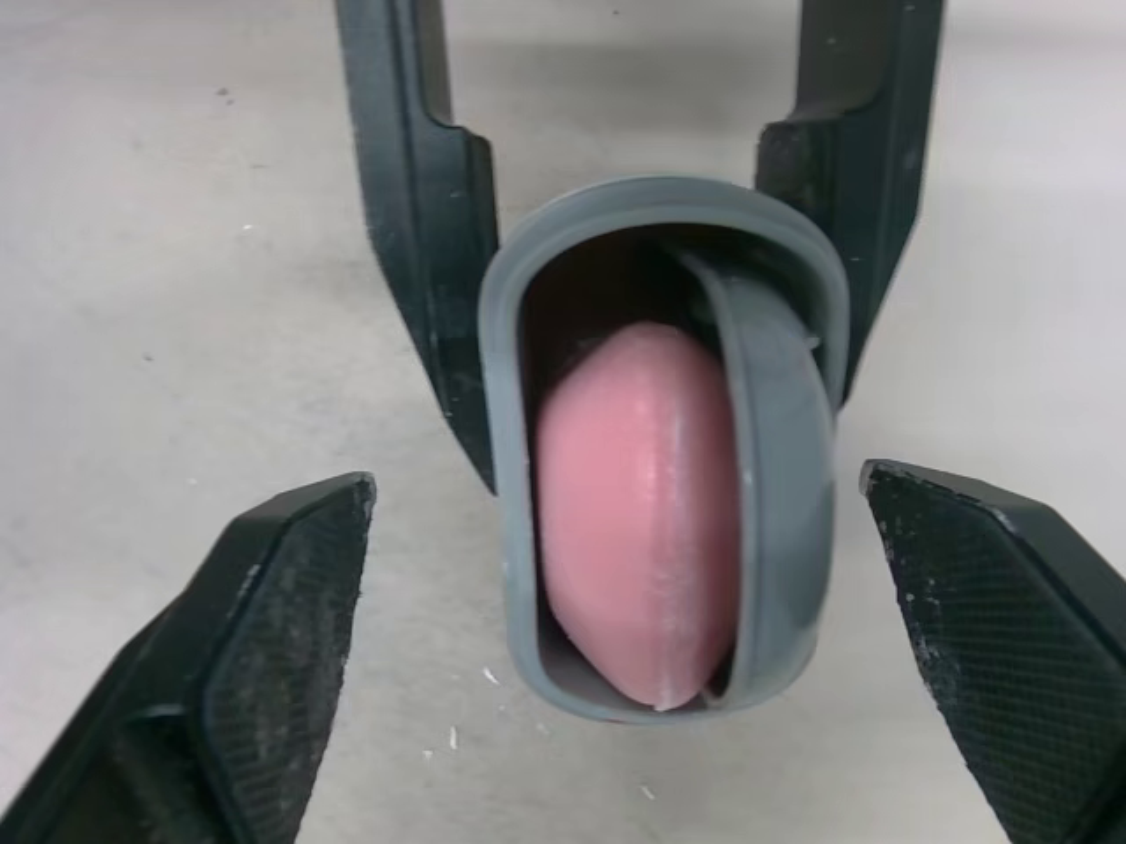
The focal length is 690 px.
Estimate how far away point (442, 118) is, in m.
0.083
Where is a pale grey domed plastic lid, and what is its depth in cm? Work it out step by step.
Pixel: (783, 361)
Edges: (493, 450), (831, 450)
Size in pixels = 831 - 493 = 338 px
Actual size: about 3.8 cm
Distance from the camera = focal length * actual size / size in pixels = 690 * 3.8 / 338 = 7.8 cm
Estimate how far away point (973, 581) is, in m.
0.074
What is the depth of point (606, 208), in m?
0.075
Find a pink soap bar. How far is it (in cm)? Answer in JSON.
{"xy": [636, 435], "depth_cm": 7.3}
